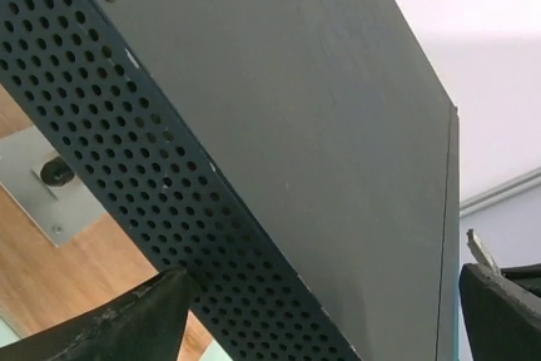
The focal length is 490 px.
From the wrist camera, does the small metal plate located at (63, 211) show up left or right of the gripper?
left
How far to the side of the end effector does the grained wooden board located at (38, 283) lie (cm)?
22.0 centimetres left
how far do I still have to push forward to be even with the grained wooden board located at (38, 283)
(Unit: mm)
116 millimetres
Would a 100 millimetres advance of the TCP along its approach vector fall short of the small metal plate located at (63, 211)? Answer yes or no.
yes
